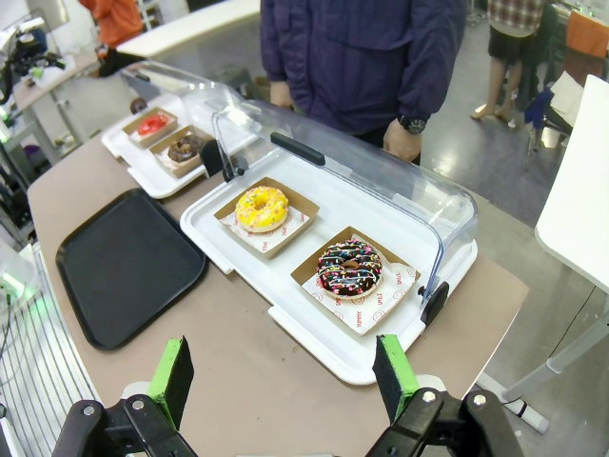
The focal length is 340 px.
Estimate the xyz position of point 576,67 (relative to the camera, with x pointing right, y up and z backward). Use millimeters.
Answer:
(1996, 1240, -1719)

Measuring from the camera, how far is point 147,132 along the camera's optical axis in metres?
0.84

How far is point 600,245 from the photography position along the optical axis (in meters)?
0.47

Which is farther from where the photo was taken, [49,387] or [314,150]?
[49,387]

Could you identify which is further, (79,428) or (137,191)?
(137,191)

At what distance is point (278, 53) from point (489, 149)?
1848mm

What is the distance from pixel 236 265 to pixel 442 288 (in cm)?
31.7

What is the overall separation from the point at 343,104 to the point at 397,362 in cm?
70.9

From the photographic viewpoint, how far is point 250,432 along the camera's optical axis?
38.6 cm

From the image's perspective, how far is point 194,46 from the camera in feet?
4.65

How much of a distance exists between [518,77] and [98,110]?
11.347 feet

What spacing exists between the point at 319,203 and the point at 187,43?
1.22m

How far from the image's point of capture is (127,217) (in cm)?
67.1

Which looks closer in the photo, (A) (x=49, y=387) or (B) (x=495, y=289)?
(B) (x=495, y=289)

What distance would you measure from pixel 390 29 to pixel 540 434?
1.44 m

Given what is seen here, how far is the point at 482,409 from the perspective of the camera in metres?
0.08

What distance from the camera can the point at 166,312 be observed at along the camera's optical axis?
0.51m

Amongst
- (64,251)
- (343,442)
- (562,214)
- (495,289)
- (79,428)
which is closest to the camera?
(79,428)

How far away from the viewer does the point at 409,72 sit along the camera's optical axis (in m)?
0.62

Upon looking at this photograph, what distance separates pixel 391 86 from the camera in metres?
0.68

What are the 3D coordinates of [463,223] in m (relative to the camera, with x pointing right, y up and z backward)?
(0.173, 0.014, -0.347)

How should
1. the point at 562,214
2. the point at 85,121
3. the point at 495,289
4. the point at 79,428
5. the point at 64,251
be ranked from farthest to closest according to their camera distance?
the point at 85,121 → the point at 64,251 → the point at 562,214 → the point at 495,289 → the point at 79,428

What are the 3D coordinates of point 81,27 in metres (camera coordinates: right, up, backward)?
(-2.514, 2.349, -2.751)
